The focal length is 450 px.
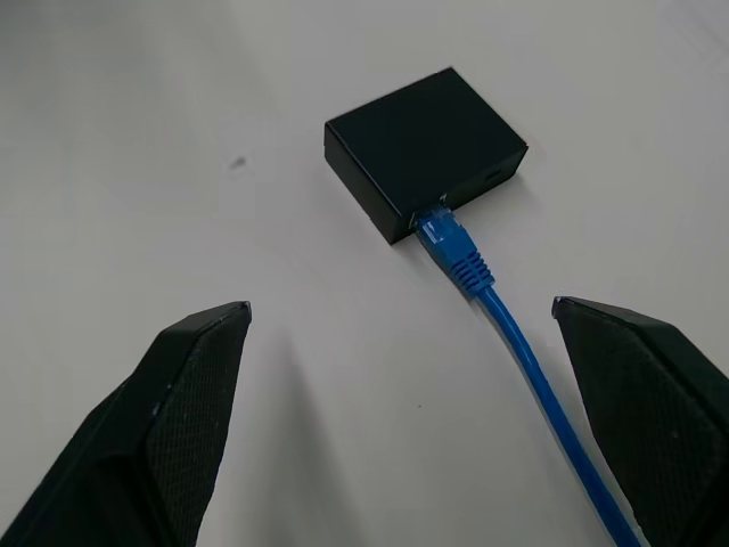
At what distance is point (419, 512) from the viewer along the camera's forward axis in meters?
0.12

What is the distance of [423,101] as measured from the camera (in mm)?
156

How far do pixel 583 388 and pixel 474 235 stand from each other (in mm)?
74

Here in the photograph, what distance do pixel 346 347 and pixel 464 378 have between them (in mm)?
35

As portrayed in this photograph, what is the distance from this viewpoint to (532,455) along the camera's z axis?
122mm

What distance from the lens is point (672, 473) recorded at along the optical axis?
6.4 centimetres

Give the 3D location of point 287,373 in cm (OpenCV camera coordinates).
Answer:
(-2.1, 2.9, 12.8)

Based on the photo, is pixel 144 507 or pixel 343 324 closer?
pixel 144 507

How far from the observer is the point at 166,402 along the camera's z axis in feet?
0.20

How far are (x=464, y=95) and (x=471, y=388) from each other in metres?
0.10

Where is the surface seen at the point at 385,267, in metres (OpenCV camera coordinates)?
(0.008, -0.001, 0.147)

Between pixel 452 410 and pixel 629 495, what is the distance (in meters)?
0.06

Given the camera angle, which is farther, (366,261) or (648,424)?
(366,261)

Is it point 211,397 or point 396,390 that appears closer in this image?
point 211,397

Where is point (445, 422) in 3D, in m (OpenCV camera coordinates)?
(0.023, 0.042, 0.126)

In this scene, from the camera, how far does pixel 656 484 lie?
0.221 feet

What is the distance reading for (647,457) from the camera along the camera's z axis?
0.228 ft

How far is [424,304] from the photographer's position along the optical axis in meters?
0.14

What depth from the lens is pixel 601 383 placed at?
0.08 m

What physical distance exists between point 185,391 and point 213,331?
0.047 feet

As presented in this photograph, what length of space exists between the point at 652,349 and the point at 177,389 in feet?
0.23
